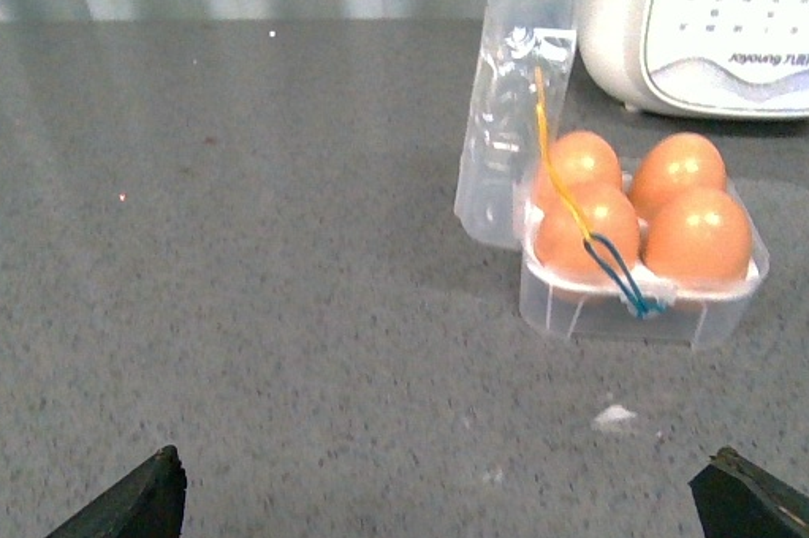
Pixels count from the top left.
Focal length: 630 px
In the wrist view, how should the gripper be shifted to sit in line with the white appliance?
Move the gripper 178 millimetres to the right and 40 millimetres up.
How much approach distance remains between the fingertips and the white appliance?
I'd say 342 millimetres.
